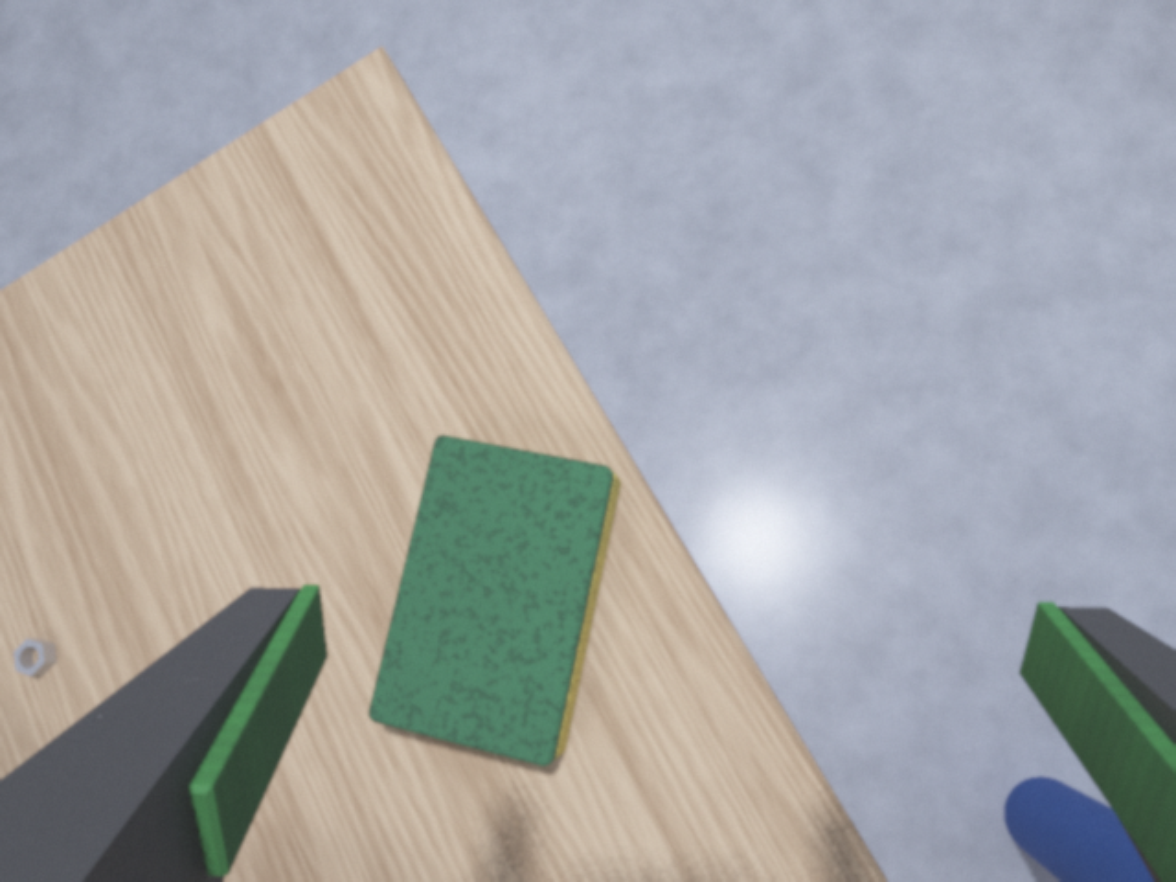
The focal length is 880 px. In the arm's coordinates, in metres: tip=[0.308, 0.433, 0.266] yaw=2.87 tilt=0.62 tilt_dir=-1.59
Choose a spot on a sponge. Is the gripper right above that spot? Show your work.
Sponge: at (497, 599)
Where the gripper would land, going straight down: (719, 618)
Gap right in the picture ≈ -0.075 m
Gap up in the picture ≈ 0.004 m
Picture right, in the arm's axes = (cos(yaw), sin(yaw)) = (cos(2.87), sin(2.87)) = (-0.963, 0.268)
Picture up, in the arm's axes = (-sin(yaw), cos(yaw)) = (-0.268, -0.963)
Move = gap right * picture right + gap up * picture up = -0.075 * (-0.963, 0.268) + 0.004 * (-0.268, -0.963) = (0.071, -0.024) m
Target = tip + move = (0.308, 0.433) + (0.071, -0.024) = (0.379, 0.409) m
Length of the move = sqrt(0.071^2 + (-0.024)^2) = 0.075 m
Lined up (within 0.02 m)? 0.075 >= 0.02, so no
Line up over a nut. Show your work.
Nut: at (26, 656)
Where the gripper would land, going straight down: (719, 618)
Gap right in the picture ≈ -0.274 m
Gap up in the picture ≈ -0.023 m
Picture right, in the arm's axes = (cos(yaw), sin(yaw)) = (cos(2.87), sin(2.87)) = (-0.963, 0.268)
Picture up, in the arm's axes = (-sin(yaw), cos(yaw)) = (-0.268, -0.963)
Move = gap right * picture right + gap up * picture up = -0.274 * (-0.963, 0.268) + (-0.023) * (-0.268, -0.963) = (0.270, -0.051) m
Target = tip + move = (0.308, 0.433) + (0.270, -0.051) = (0.578, 0.382) m
Length of the move = sqrt(0.270^2 + (-0.051)^2) = 0.275 m
Lined up already (within 0.02 m)? 0.275 >= 0.02, so no
